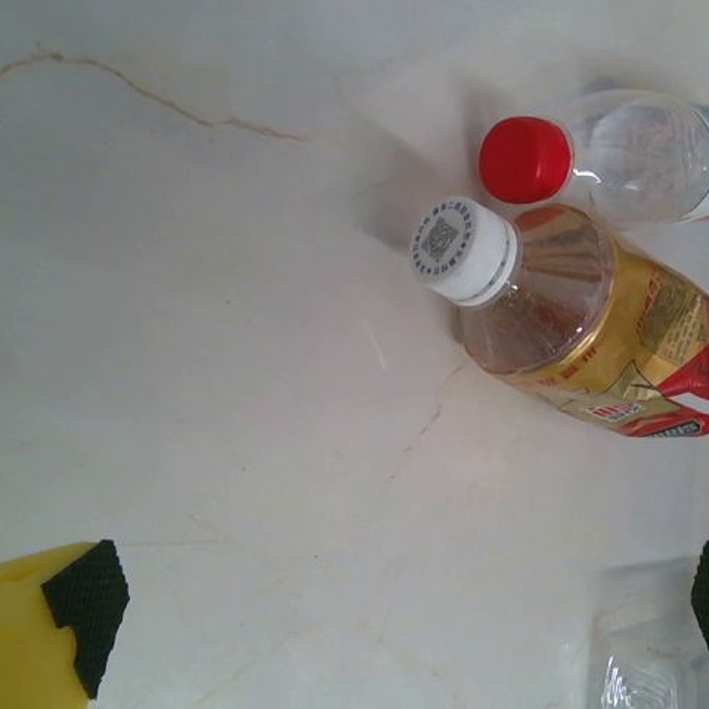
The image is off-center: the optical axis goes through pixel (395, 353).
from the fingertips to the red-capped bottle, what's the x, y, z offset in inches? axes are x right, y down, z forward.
(4.1, -4.6, 5.5)
